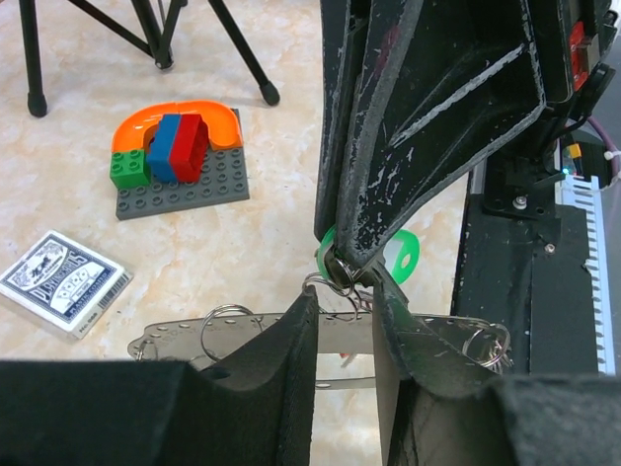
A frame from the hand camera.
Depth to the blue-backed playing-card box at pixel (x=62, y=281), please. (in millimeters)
354mm
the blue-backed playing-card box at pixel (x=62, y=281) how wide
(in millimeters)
66mm
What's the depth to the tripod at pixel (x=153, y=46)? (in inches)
19.8in
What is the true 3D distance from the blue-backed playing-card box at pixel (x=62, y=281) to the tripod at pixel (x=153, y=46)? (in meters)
0.304m
